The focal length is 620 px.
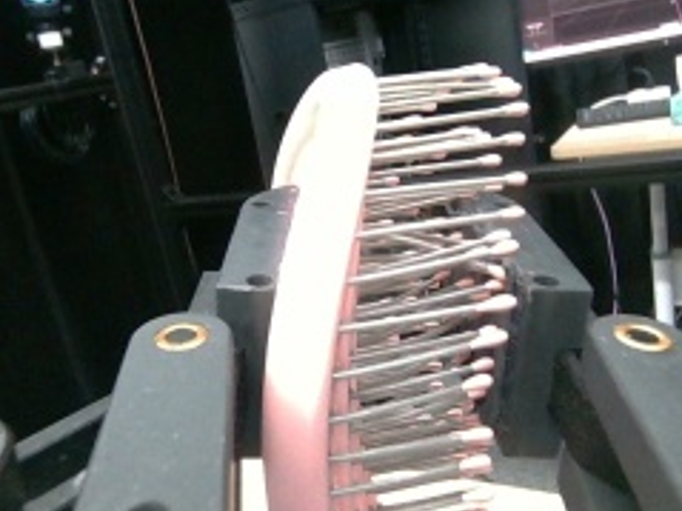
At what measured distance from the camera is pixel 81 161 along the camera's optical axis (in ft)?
4.441

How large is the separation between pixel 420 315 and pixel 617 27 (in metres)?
1.484

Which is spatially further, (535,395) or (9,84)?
(9,84)

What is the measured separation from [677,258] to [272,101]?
1.068m

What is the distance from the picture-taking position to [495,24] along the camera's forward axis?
1.498 meters

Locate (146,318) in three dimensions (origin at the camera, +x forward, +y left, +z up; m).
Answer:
(1.531, 0.480, -0.154)

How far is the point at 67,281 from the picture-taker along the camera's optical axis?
1350 millimetres

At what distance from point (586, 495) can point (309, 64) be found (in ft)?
4.899

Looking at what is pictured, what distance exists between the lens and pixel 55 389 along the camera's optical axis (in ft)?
4.380

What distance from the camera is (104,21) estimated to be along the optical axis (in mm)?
1265

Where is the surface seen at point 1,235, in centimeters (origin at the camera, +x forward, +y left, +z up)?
(121.3, 67.6, 4.0)

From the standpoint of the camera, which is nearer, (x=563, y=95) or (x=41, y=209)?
(x=41, y=209)

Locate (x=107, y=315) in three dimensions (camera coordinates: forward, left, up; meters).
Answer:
(1.438, 0.545, -0.138)

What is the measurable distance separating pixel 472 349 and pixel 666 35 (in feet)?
4.847

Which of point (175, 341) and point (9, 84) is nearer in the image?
point (175, 341)

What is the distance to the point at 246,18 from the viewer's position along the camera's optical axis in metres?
1.473

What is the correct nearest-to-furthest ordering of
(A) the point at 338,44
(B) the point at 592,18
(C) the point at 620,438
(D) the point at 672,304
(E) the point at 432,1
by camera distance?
1. (C) the point at 620,438
2. (B) the point at 592,18
3. (D) the point at 672,304
4. (E) the point at 432,1
5. (A) the point at 338,44

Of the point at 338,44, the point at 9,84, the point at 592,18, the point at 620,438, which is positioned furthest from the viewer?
the point at 338,44

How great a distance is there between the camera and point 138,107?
135.3 centimetres

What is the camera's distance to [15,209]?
1238mm

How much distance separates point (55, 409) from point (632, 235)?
1406 mm

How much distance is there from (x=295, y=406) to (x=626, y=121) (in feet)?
4.354

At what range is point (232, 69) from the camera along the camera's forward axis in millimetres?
1331
